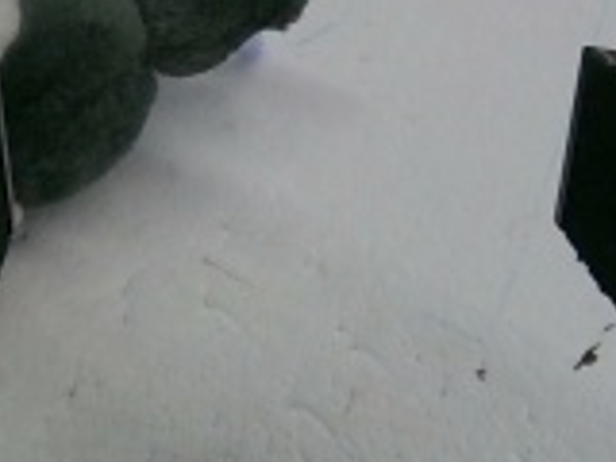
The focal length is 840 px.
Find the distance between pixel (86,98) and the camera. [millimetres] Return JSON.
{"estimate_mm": 164}
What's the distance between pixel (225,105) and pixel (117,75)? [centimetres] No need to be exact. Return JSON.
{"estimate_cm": 6}
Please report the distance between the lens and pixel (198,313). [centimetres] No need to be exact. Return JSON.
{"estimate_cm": 19}
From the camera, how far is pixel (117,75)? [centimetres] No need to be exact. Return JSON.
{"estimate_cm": 17}
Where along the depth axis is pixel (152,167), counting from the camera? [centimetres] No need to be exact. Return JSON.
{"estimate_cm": 21}
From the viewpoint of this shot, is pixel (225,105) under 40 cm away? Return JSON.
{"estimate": true}
